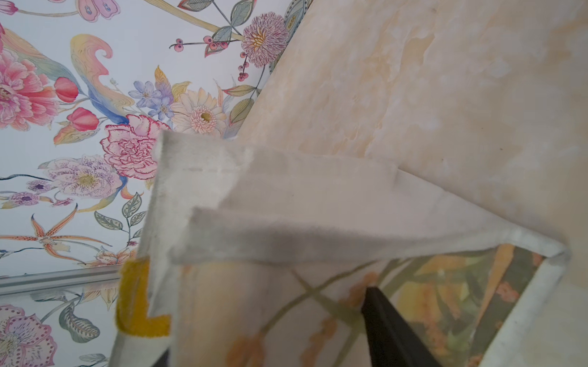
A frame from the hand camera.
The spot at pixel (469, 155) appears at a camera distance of 0.21 m.
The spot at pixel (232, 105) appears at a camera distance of 0.49 m.
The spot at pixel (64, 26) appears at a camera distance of 0.31 m.
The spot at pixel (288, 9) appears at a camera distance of 0.40 m.
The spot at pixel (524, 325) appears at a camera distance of 0.18 m.
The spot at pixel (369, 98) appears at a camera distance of 0.29 m.
